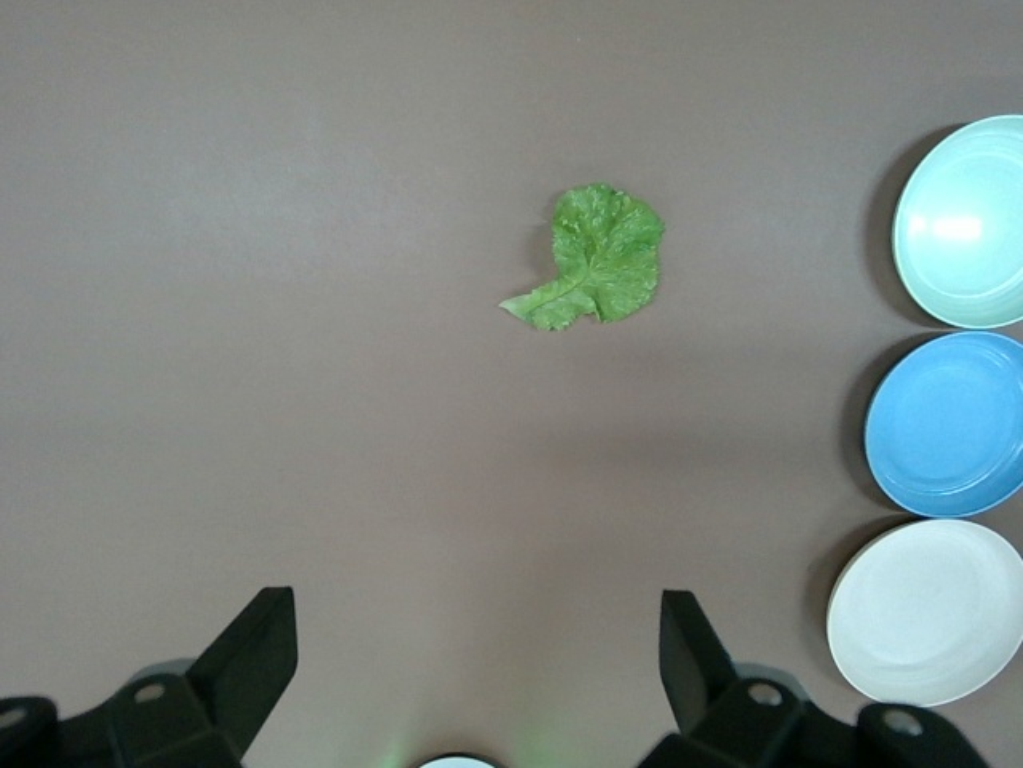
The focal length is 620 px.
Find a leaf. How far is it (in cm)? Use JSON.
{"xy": [609, 232], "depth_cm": 59.1}
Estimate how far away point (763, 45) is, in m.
0.57
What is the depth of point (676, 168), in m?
0.59
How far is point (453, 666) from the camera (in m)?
0.69
